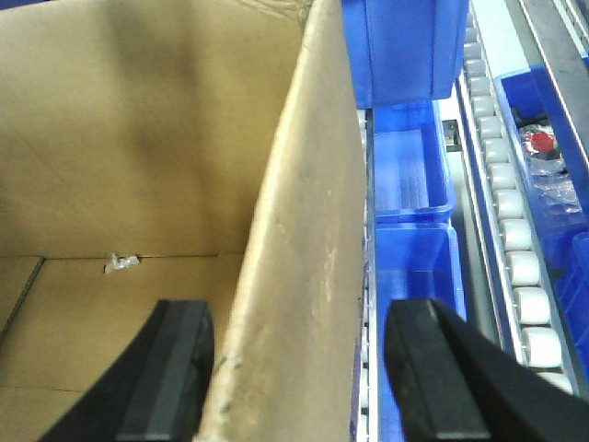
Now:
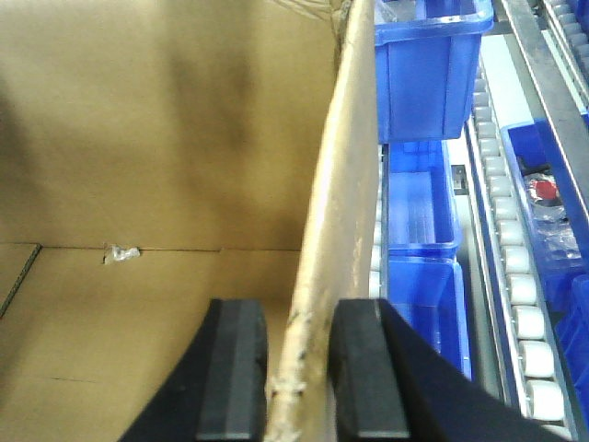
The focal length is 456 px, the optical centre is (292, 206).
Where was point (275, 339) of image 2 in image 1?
hidden
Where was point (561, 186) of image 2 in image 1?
[565, 147]
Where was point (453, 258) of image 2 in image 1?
[447, 221]
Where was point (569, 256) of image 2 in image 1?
[567, 211]
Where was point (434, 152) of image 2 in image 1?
[425, 108]
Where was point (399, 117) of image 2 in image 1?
[383, 78]
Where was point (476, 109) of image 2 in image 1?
[467, 62]
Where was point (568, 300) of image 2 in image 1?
[567, 258]
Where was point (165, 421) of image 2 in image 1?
on the gripper
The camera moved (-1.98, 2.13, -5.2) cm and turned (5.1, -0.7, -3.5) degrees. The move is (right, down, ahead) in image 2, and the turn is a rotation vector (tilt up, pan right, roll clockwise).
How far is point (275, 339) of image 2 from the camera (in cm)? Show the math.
Match in image 1: hidden, so can't triangulate
Depth ≈ 34.4 cm
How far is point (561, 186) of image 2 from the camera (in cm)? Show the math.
Match in image 1: (565, 147)
Lens distortion: small
Corrected for the turn = (565, 147) rotated by (-5.1, 0.7, 3.5) degrees = (573, 205)
Parallax in y = 205 - 186 = 19 px
Pixels from centre = 205 - 206 = -1 px
Depth = (focal length * move down - pixels from centre * move ahead) / parallax = (456 * 2.13 - (-1) * (-5.2)) / 19 = (971.28 - 5.2) / 19 = 966.08 / 19 = 50.8 cm
